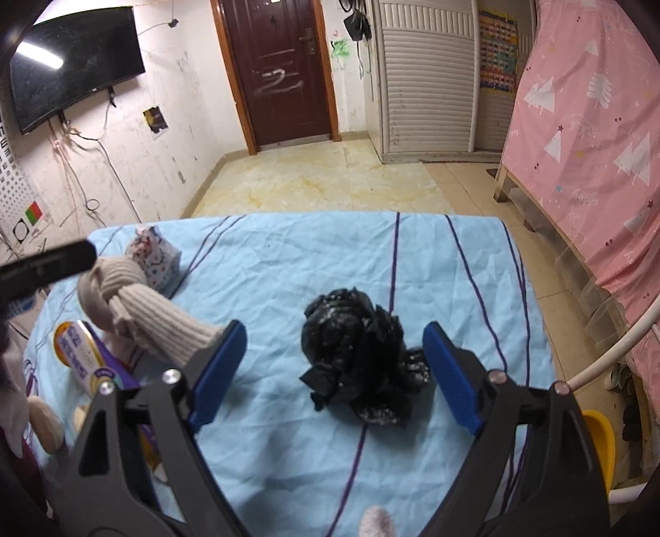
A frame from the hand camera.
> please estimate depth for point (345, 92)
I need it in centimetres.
Point (345, 92) sits about 192.0 cm away.
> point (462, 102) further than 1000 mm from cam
Yep.
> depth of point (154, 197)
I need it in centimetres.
It's roughly 127.1 cm from the lens.
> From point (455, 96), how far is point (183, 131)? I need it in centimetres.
They're about 207.2 cm apart.
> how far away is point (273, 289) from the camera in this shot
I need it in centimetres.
The camera is 16.9 cm from point (273, 289).
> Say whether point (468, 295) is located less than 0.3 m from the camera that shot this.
Yep.
